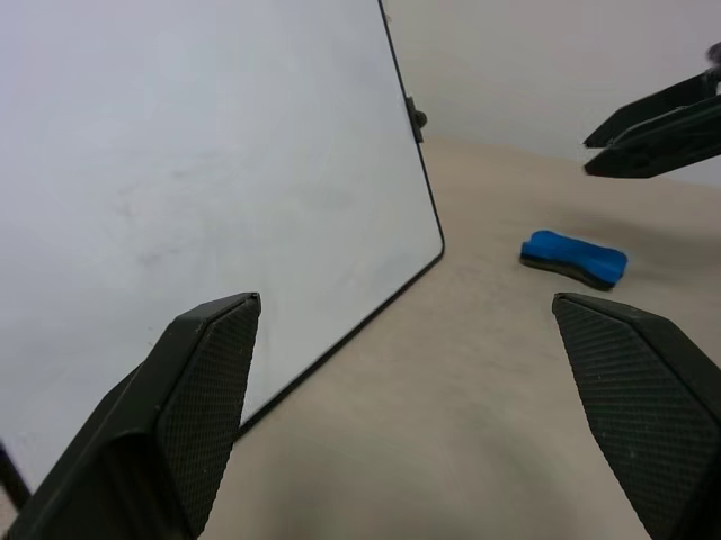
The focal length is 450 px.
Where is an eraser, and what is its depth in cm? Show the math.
Pixel: (572, 257)
Edge pixels: (524, 241), (623, 274)
Span in pixels = sqrt((623 - 524)**2 + (274 - 241)**2) = 104 px
Actual span ~ 7.1 cm
Distance = focal length * actual span / span in pixels = 450 * 7.1 / 104 = 30.7 cm
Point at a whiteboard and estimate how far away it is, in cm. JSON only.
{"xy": [202, 168], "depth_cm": 18.0}
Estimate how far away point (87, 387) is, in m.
0.14
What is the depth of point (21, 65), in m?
0.13
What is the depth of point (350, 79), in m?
0.27
